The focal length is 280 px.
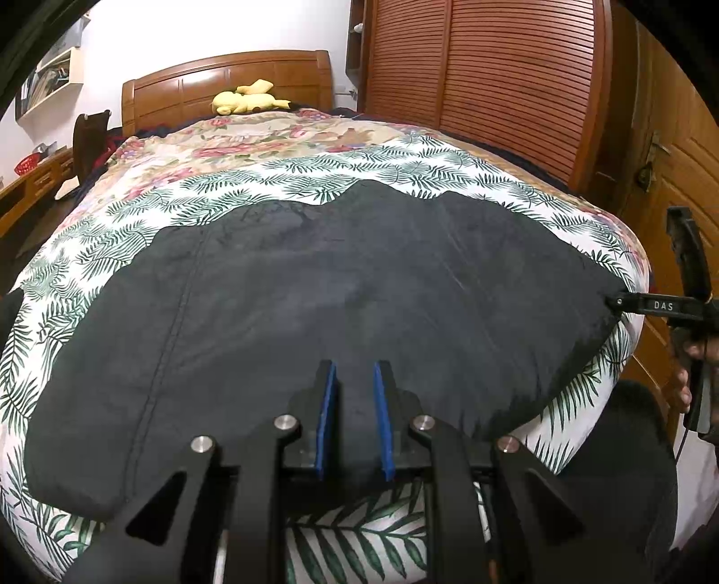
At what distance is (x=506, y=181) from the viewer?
0.53 meters

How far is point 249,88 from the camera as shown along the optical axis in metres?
1.27

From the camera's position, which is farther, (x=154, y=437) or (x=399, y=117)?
(x=399, y=117)

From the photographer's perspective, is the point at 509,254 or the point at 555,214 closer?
the point at 509,254

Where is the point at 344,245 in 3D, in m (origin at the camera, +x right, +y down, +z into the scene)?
(-0.010, -0.044, 0.227)

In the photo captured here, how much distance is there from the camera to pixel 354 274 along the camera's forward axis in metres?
0.19

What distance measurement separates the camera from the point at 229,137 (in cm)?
99.5

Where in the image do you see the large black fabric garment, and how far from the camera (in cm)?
(315, 315), 16.0 cm

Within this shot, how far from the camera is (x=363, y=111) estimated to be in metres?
1.51

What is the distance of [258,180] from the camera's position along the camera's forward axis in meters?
0.50

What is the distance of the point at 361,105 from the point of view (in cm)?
149.2

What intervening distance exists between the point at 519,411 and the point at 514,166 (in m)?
0.73

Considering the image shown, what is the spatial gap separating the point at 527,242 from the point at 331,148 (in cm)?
66.1

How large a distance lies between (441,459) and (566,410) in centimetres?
17.6

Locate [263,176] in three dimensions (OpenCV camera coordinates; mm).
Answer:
(-200, -262, 524)

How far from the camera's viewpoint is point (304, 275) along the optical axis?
0.19 metres

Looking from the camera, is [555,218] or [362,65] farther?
[362,65]

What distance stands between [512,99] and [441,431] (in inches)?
43.04
